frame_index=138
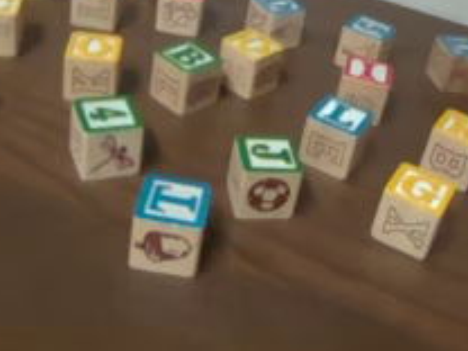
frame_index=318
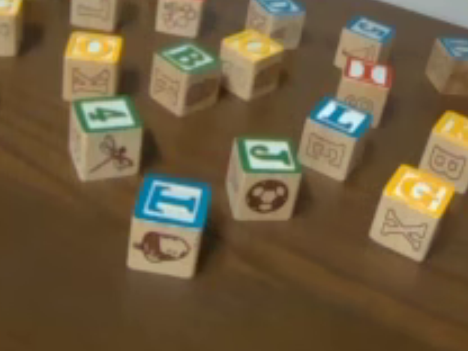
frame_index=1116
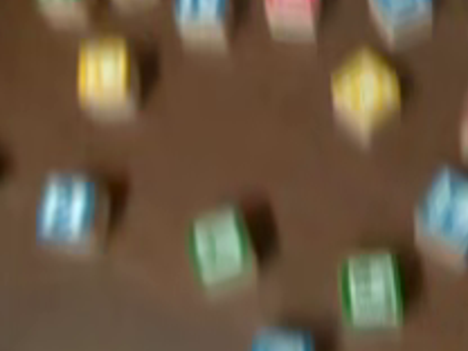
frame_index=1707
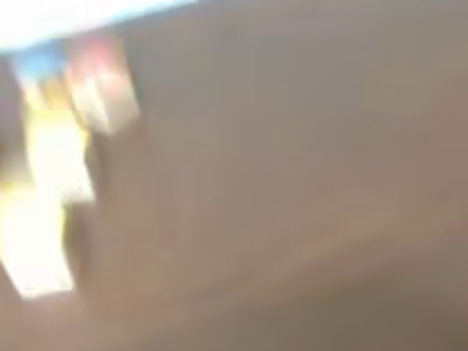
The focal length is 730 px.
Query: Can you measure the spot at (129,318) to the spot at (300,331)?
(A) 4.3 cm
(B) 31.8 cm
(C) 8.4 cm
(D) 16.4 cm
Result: C
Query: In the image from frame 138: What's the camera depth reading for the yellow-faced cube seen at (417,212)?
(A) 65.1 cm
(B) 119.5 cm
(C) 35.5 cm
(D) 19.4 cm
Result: C
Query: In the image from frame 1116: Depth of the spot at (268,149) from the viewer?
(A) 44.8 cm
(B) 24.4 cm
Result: A
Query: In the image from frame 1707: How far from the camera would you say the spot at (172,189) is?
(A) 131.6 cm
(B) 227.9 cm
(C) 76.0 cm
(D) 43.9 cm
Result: D
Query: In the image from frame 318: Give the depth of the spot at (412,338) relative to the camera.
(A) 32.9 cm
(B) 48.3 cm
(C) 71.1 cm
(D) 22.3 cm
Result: A
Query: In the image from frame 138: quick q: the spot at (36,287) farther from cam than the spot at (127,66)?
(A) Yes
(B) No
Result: B
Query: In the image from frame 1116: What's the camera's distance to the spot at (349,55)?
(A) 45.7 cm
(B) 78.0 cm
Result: A
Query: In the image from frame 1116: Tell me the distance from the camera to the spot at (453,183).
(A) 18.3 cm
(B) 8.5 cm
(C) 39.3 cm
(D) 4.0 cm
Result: C
